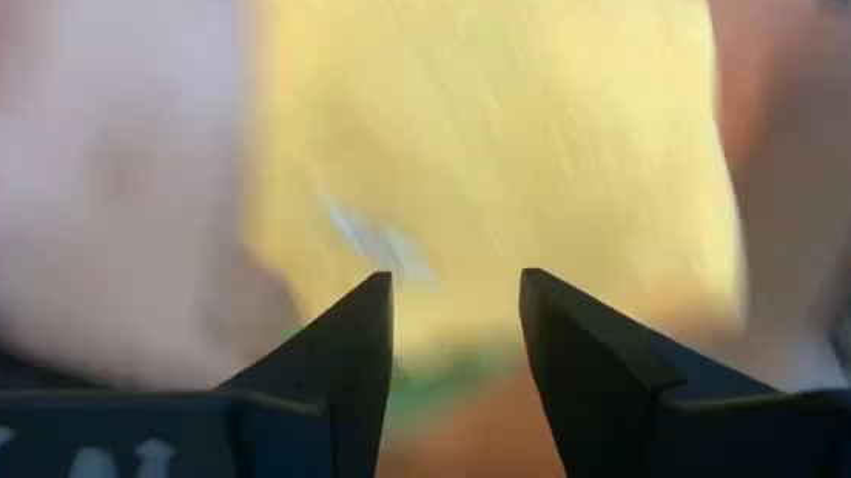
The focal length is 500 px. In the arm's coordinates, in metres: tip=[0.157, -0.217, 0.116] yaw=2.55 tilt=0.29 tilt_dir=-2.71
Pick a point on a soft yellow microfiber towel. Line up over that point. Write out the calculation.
Soft yellow microfiber towel: pixel (487, 136)
Where the gripper would land: (390, 219)
Gap right in the image ≈ 0.041 m
Gap up in the image ≈ 0.038 m
Image right, in the arm's axes = (cos(yaw), sin(yaw)) = (cos(2.55), sin(2.55)) = (-0.830, 0.558)
Image up, in the arm's axes = (-sin(yaw), cos(yaw)) = (-0.558, -0.830)
Move = gap right × image right + gap up × image up = 0.041 × (-0.830, 0.558) + 0.038 × (-0.558, -0.830) = (-0.055, -0.009) m
Goal = tip + move = (0.157, -0.217) + (-0.055, -0.009) = (0.102, -0.226) m
Length of the move = √((-0.055)² + (-0.009)²) = 0.056 m
Lined up to begin with (within 0.02 m)? 0.056 ≥ 0.02, so no
